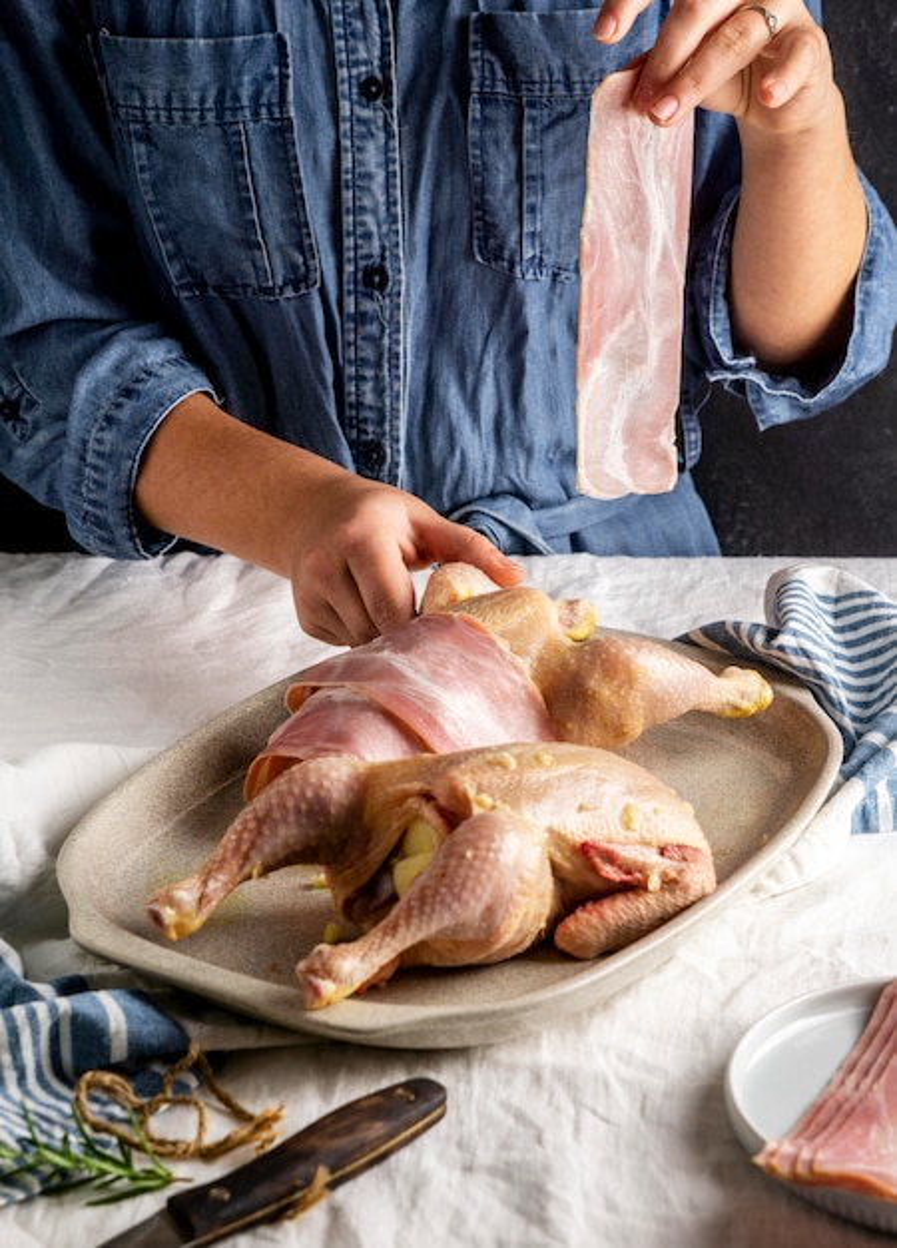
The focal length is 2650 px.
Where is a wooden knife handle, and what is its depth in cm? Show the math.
Position in the image: (309, 1161)
Edge pixels: (180, 1229), (443, 1091)
Size in the image = √((443 - 180)² + (1229 - 1091)²) = 297 px
Physical size ≈ 11.1 cm
Depth = focal length × physical size / size in the image = 2650 × 11.1 / 297 = 99.0 cm
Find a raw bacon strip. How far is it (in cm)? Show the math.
Position in the image: (632, 298)
Edge pixels: (624, 493), (632, 70)
Size in the image = √((632 - 624)² + (493 - 70)²) = 423 px
Physical size ≈ 21.0 cm
Depth = focal length × physical size / size in the image = 2650 × 21.0 / 423 = 131.6 cm
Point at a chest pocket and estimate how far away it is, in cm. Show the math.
Position in the image: (533, 134)
Edge pixels: (519, 276), (547, 12)
Size in the image = √((547 - 519)² + (276 - 12)²) = 265 px
Physical size ≈ 15.6 cm
Depth = focal length × physical size / size in the image = 2650 × 15.6 / 265 = 156.0 cm
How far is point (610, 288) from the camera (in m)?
1.313
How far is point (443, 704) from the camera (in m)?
1.160
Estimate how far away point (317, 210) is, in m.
1.575
